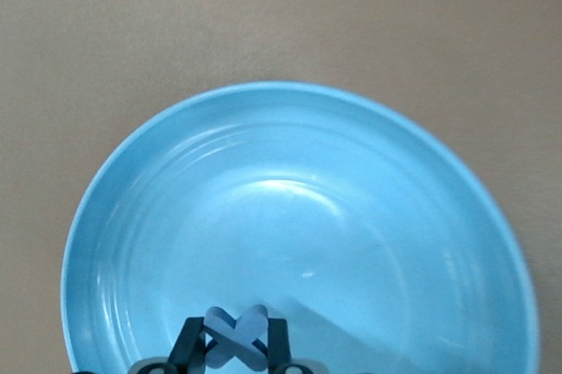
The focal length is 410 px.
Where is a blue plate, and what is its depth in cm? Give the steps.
Location: (293, 198)
Edges: (78, 211), (531, 288)
Span in pixels = sqrt((531 - 78)^2 + (288 - 211)^2) = 459 px
Actual span ≈ 18.3 cm
Depth = focal length * actual span / span in pixels = 410 * 18.3 / 459 = 16.3 cm
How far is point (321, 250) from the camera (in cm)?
17.7
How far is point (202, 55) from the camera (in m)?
0.19
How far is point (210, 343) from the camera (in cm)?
15.9
